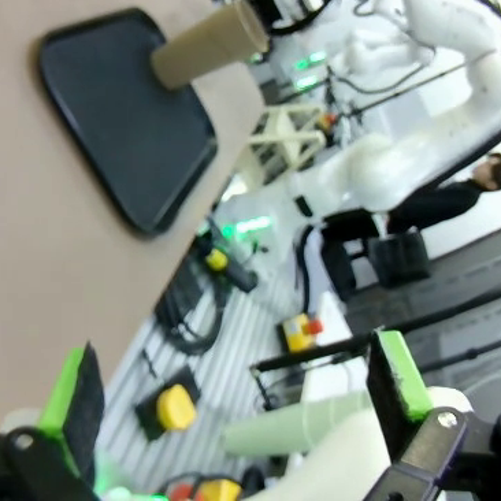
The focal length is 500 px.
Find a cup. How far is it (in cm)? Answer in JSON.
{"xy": [230, 34], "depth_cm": 66.9}
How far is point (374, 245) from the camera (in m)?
3.304
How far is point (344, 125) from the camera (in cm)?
271.3
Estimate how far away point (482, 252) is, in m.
3.707
